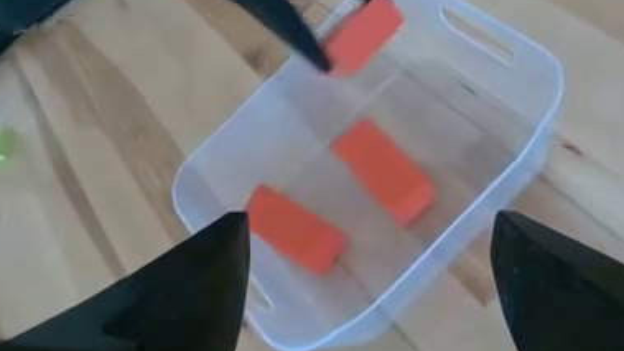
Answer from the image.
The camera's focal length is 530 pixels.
- the small red block at 366,32 z-depth: 7.9 in
